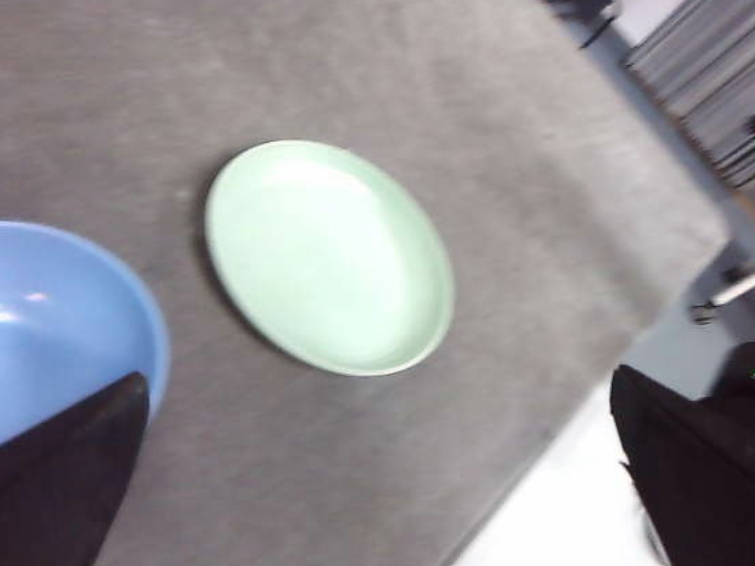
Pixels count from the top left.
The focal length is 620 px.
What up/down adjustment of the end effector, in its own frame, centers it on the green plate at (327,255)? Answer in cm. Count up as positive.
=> -11.2
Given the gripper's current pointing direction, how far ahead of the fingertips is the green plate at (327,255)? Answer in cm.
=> 34.2
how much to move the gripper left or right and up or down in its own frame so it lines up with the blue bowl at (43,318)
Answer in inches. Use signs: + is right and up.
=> (-7.5, -3.7)
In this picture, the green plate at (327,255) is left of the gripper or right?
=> left
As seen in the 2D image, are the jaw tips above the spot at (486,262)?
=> no
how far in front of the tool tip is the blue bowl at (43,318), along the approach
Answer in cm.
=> 20.7
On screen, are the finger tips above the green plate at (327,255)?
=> no
